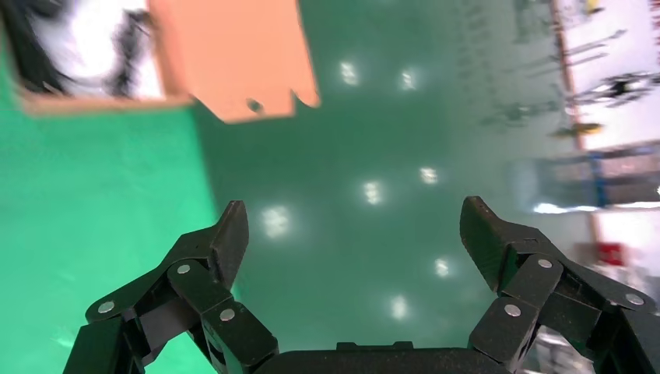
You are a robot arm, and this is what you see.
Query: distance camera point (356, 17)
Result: 32.1in or so.
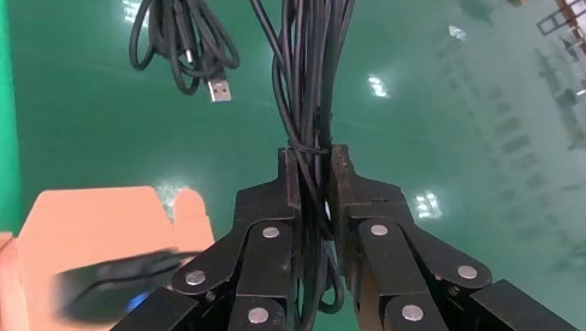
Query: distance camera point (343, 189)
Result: 5.2in or so.
